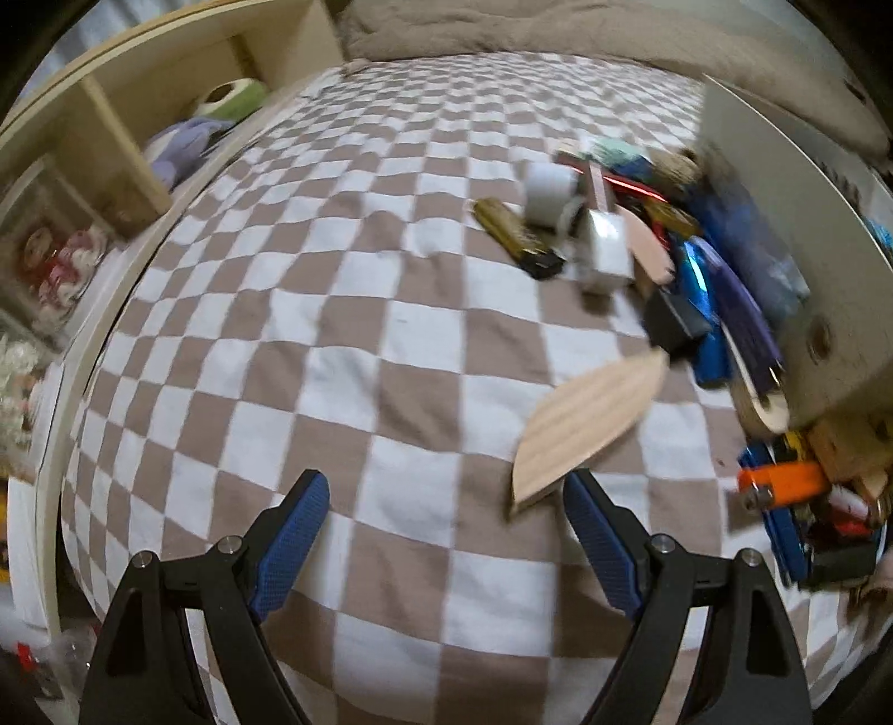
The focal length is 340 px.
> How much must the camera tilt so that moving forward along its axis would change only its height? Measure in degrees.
32°
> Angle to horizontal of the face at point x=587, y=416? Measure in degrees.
9°
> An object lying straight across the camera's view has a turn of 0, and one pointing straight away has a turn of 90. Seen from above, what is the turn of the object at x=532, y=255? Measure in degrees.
64°
